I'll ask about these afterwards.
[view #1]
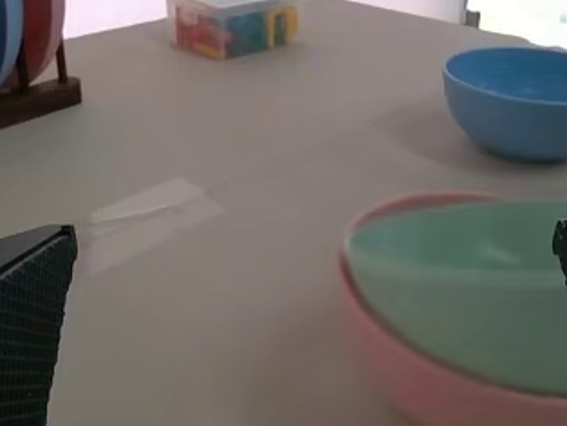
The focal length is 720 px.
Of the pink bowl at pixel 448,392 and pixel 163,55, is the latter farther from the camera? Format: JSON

{"result": true}

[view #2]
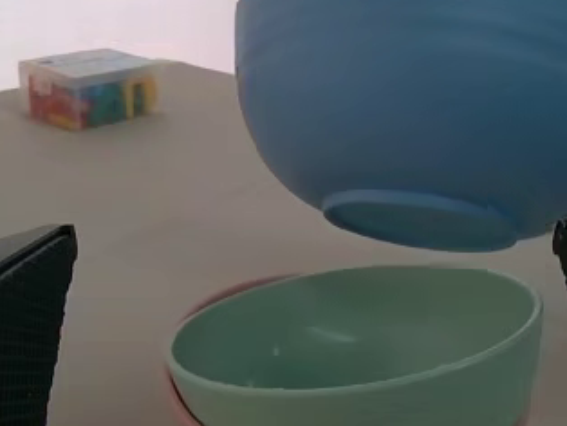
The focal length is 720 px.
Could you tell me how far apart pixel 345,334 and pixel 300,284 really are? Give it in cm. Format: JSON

{"result_cm": 2.8}

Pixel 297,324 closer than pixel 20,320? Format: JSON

{"result": false}

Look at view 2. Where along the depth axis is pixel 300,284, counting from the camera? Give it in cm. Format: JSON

{"result_cm": 30.1}

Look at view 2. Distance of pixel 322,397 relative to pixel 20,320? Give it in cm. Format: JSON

{"result_cm": 12.7}

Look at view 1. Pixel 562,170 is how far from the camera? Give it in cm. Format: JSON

{"result_cm": 49.0}

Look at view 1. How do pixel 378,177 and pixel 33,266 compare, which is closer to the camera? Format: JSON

{"result": "pixel 33,266"}

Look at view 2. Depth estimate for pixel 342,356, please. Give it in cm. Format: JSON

{"result_cm": 29.8}

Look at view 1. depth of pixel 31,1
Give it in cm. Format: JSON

{"result_cm": 54.2}

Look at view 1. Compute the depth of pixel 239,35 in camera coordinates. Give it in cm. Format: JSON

{"result_cm": 74.1}

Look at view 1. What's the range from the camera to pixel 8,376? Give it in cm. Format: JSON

{"result_cm": 7.5}

